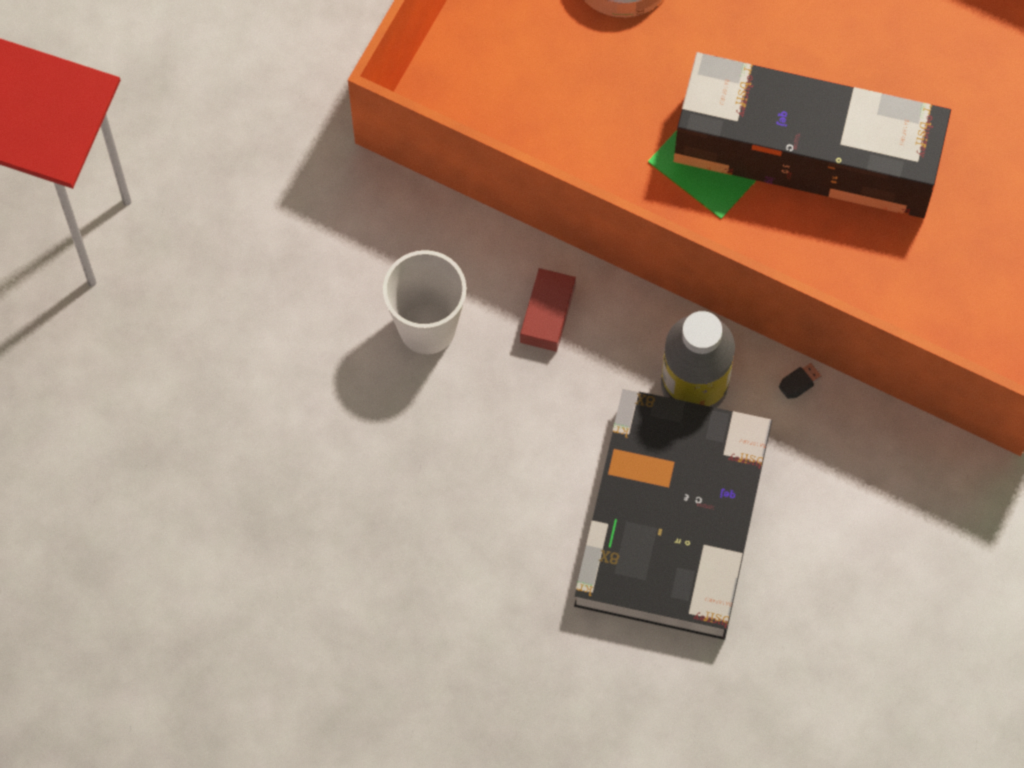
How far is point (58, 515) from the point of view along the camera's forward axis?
2511mm

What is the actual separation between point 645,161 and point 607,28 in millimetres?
125

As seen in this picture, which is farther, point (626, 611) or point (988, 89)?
point (988, 89)

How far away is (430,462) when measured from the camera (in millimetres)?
2526

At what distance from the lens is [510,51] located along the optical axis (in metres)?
2.648

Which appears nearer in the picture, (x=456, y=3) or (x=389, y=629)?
(x=389, y=629)

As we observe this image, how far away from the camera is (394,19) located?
2.533 m

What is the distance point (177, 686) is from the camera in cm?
246.2

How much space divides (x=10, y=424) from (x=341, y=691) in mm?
347

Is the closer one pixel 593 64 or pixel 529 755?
pixel 529 755

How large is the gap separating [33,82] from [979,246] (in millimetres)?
774

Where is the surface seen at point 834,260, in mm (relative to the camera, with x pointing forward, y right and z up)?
(2582, 262, 100)

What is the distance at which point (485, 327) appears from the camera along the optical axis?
256.6 cm

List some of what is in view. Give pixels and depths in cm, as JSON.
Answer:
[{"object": "box", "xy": [811, 135], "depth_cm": 254.3}, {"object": "cup", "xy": [425, 299], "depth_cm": 256.3}]

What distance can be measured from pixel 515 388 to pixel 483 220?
5.86 inches

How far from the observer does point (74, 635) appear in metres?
2.477

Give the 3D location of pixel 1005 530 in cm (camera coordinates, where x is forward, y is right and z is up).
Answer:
(250.4, 38.9, -11.5)

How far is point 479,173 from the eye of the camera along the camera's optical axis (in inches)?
100.38
